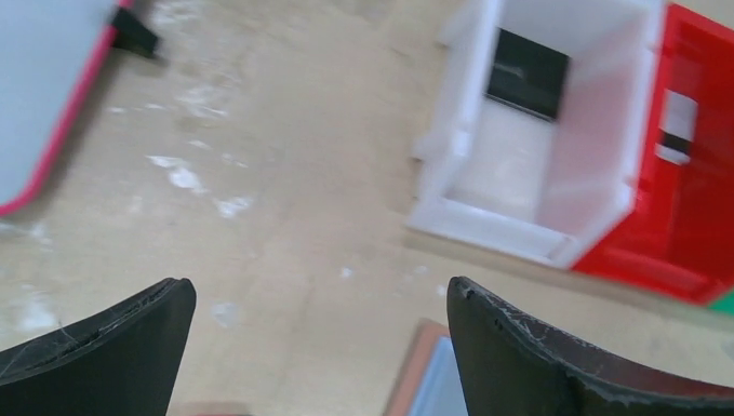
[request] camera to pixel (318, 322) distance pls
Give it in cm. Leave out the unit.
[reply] 31.1
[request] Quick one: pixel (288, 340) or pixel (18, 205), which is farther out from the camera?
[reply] pixel (288, 340)
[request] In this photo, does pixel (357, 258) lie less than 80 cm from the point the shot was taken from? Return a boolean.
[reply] true
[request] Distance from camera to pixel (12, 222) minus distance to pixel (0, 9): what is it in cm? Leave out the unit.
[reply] 4.4
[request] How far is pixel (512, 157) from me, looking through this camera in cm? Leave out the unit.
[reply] 35.7
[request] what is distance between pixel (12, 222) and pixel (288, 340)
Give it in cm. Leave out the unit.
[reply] 18.5
